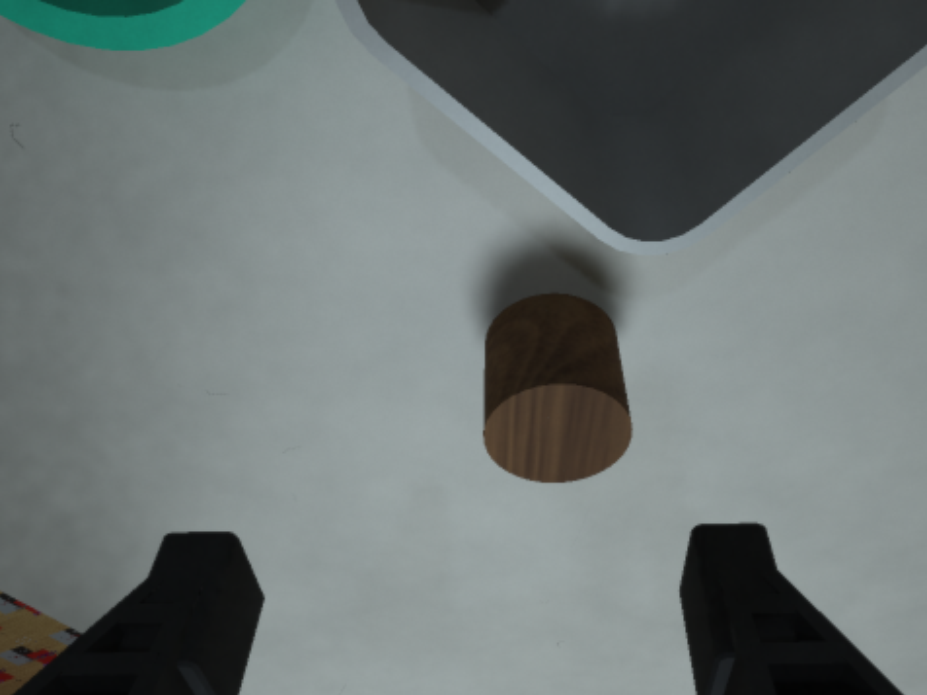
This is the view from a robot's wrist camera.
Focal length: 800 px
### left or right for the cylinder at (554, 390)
right

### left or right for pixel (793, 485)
right

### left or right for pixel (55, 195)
left

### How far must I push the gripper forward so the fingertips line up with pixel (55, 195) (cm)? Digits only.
14.8

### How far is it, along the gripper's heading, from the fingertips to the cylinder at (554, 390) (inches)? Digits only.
4.3

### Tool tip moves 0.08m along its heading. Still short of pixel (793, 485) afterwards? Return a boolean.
true

